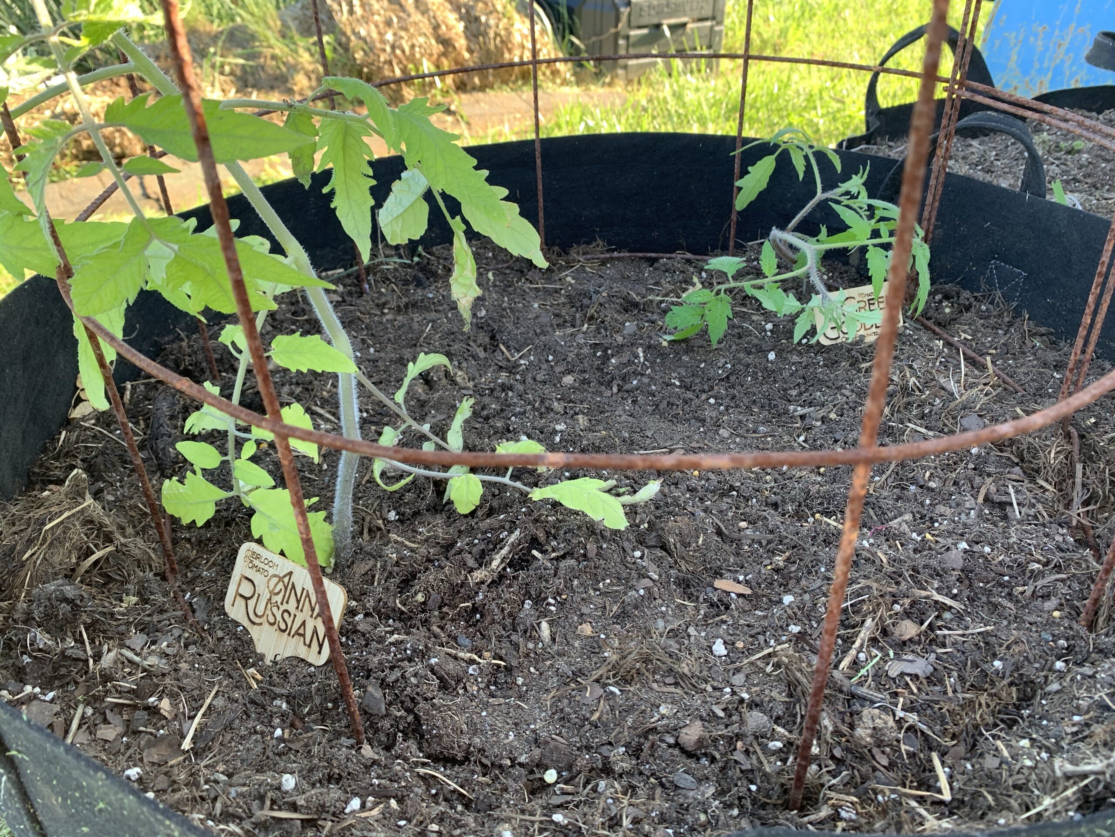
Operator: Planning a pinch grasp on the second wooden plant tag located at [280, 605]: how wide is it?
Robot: My estimate is 2.2 in.
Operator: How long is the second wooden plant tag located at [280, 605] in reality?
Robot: Probably 3.7 in.
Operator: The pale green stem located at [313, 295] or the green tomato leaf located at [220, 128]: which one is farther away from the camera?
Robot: I think the pale green stem.
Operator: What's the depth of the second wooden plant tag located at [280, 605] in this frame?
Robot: Looks like 35.0 in.
